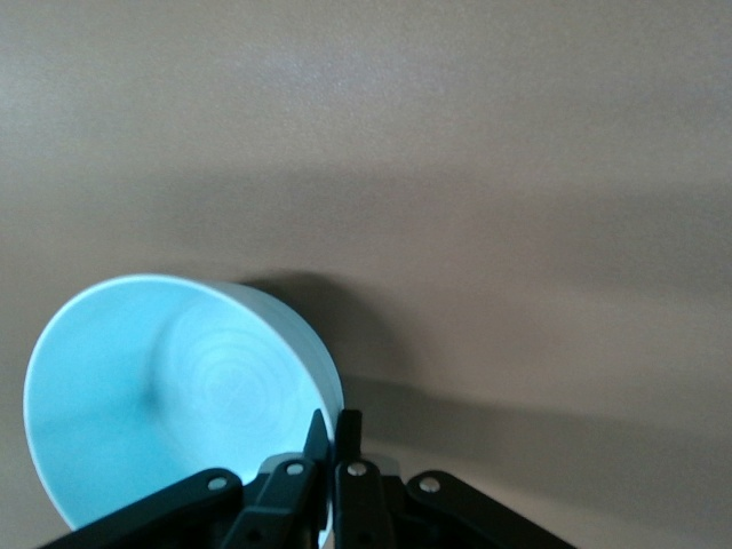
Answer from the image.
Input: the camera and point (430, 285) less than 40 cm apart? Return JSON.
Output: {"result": true}
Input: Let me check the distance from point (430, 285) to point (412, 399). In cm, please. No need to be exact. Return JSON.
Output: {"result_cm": 5}
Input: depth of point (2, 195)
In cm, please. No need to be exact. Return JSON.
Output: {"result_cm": 23}
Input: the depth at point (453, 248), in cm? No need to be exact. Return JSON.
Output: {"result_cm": 15}
